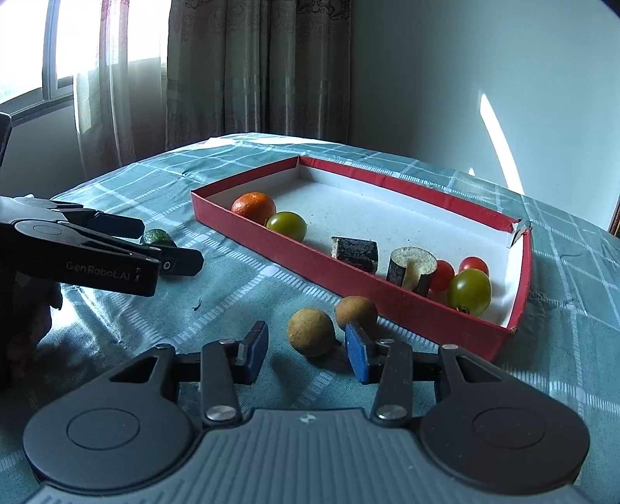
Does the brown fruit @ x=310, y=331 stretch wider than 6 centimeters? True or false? False.
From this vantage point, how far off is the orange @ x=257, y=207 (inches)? 10.4 inches.
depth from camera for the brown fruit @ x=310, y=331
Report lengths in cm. 15.3 centimeters.
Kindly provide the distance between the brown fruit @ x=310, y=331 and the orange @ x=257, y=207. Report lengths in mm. 149 millimeters.
